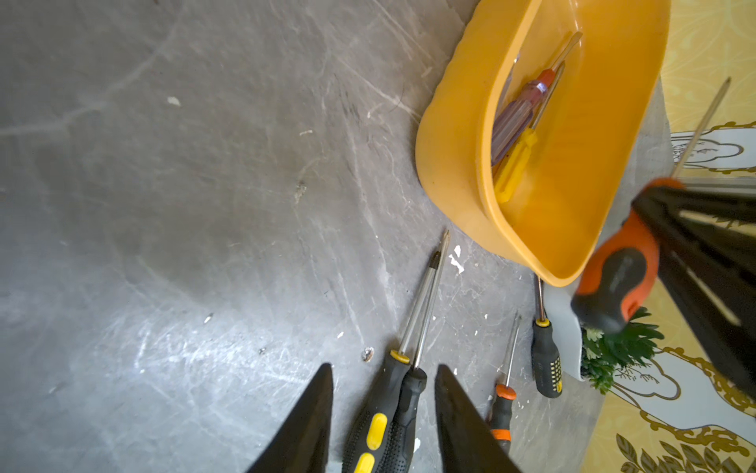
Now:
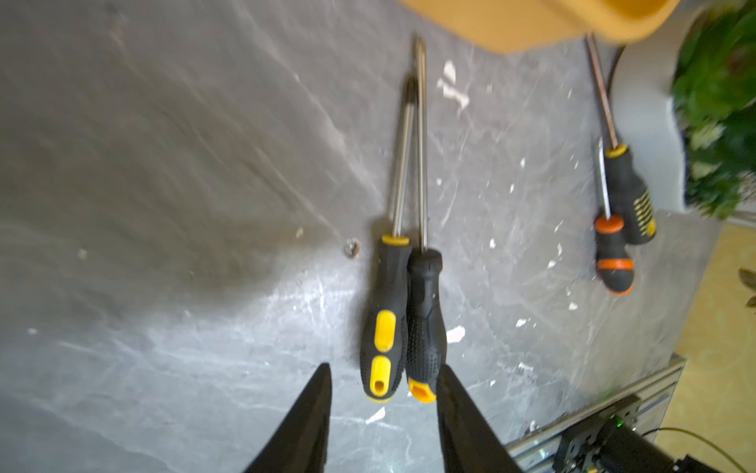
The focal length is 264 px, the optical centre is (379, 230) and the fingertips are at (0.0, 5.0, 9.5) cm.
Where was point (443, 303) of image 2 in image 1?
[417, 416]
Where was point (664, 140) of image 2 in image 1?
[571, 326]
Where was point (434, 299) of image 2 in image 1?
[414, 412]
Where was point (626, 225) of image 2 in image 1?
[543, 379]
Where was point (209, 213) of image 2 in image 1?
[294, 308]
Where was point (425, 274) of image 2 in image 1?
[413, 389]
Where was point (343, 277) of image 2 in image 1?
[354, 375]
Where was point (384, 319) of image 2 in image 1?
[378, 421]
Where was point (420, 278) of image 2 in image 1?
[409, 392]
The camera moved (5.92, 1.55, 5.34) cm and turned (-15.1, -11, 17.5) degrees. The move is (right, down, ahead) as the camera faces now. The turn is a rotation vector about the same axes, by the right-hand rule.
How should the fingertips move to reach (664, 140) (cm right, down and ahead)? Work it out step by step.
In image 1: (571, 326)
Lens distortion: small, but non-square pixels can throw off triangulation
Estimated depth ≈ 19.7 cm
Right of the camera ≈ 21.3 cm
Down from the camera ≈ -6.2 cm
Offset = (right, down, depth) - fingertips = (21.3, -6.2, 19.7) - (0.0, 5.0, 9.5) = (21.3, -11.2, 10.2) cm
Would the fingertips close on that exact spot? no
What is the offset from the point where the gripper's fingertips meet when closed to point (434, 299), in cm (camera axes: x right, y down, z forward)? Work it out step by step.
In image 1: (414, 412)
Lens distortion: small
With the camera's turn undone = (414, 412) rotated by (15.1, 11, -17.5) degrees = (500, 307)
Shift in x = 500 - 434 = 66 px
Pixels from centre = 500 - 379 = 121 px
Depth = (focal length · move right - pixels from centre · move ahead) / shift = (264 · 5.92 - 121 · 5.34) / 66 = (1562.88 - 646.14) / 66 = 916.74 / 66 = 13.9 cm
Right of the camera ≈ 2.9 cm
Down from the camera ≈ 3.4 cm
Offset = (right, down, depth) - fingertips = (2.9, 3.4, 13.9) - (0.0, 5.0, 9.5) = (2.9, -1.6, 4.4) cm
Would the fingertips close on that exact spot? no
